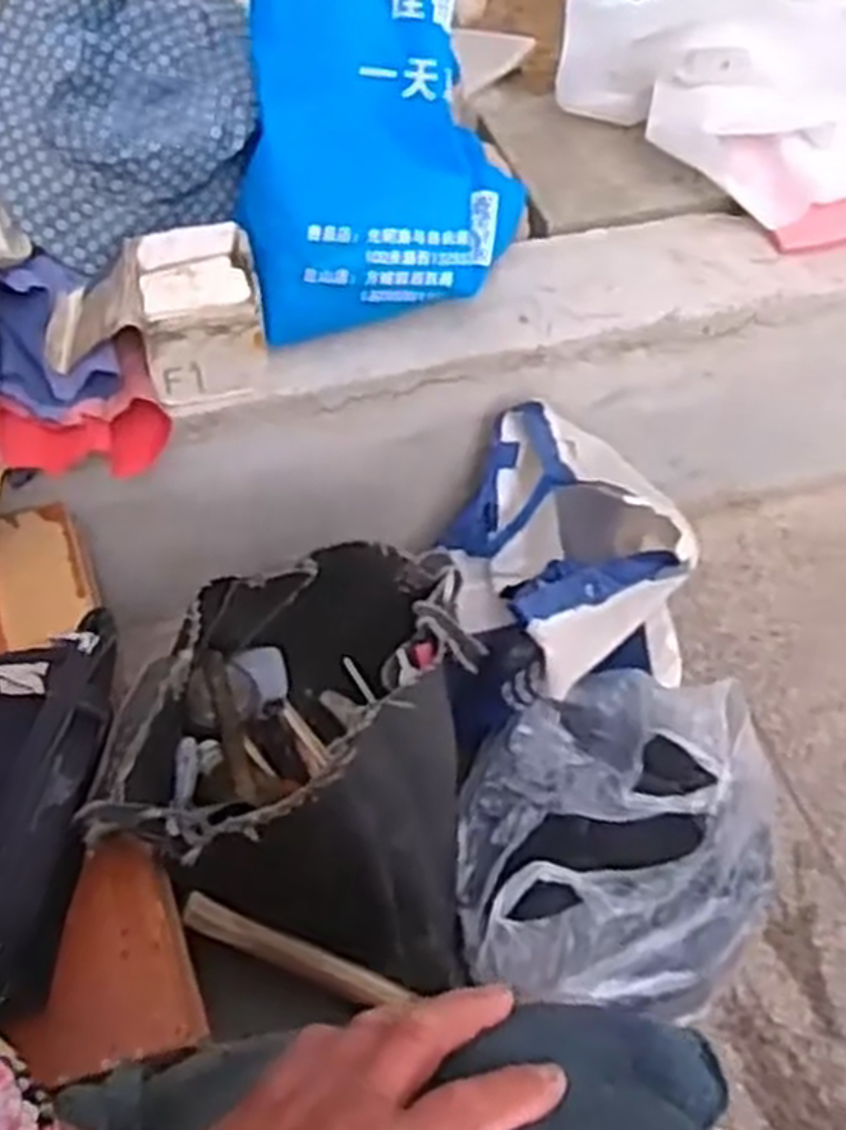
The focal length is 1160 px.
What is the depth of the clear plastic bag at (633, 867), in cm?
86.0
